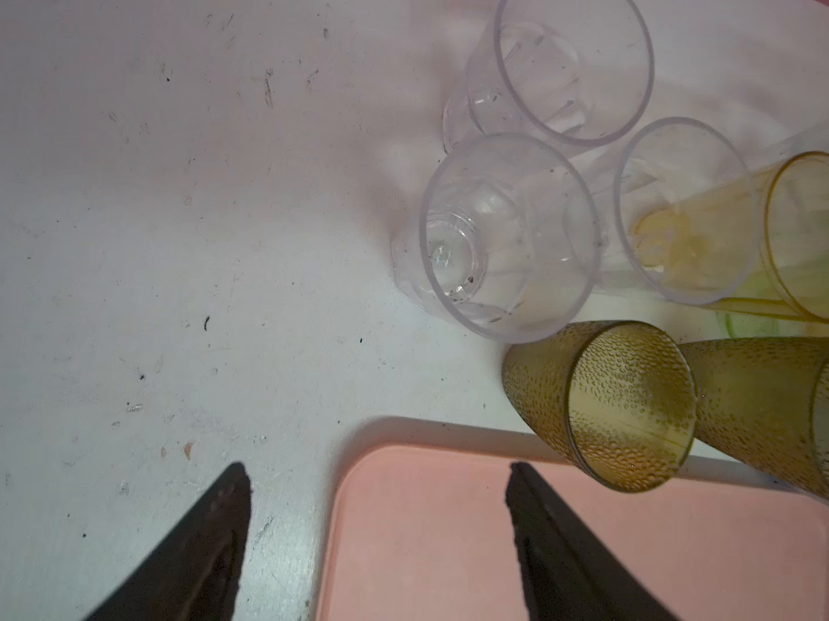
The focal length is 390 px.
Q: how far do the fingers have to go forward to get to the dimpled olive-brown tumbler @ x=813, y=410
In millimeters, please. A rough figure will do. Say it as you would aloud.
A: seventy-one millimetres
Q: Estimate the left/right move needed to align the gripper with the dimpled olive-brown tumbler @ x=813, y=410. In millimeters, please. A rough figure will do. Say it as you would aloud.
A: two hundred four millimetres to the right
